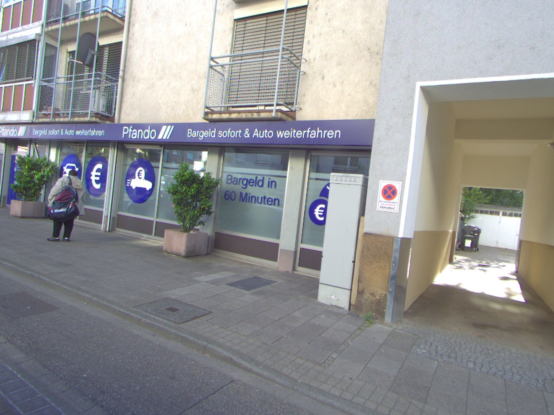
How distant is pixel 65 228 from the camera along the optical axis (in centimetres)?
792

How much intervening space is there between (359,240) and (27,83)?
12281mm

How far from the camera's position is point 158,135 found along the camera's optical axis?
27.7 ft

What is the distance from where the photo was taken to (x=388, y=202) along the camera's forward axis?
4.55 meters

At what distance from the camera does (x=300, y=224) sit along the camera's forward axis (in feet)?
22.6

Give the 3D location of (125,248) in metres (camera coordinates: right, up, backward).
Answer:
(-3.34, -0.89, -7.76)

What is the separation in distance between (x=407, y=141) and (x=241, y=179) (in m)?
4.78

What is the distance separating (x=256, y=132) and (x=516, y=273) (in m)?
11.3

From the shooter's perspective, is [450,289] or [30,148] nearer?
[450,289]

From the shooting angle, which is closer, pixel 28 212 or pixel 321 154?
pixel 321 154

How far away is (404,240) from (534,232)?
23.9 feet

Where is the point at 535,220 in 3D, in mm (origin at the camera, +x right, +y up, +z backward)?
(7299, -354, -9168)

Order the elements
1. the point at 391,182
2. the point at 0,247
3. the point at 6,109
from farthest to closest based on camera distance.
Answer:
1. the point at 6,109
2. the point at 0,247
3. the point at 391,182

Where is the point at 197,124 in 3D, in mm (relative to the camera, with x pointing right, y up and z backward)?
(-1747, 1781, -7794)

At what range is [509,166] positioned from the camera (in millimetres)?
12287

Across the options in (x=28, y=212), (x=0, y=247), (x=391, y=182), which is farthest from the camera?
(x=28, y=212)

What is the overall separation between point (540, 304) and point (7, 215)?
49.7 ft

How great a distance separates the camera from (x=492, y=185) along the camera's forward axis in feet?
41.1

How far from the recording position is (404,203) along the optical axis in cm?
445

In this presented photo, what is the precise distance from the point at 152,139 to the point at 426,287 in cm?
713

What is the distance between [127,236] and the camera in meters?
9.61

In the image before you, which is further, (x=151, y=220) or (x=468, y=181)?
(x=468, y=181)

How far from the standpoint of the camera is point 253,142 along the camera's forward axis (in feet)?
22.8
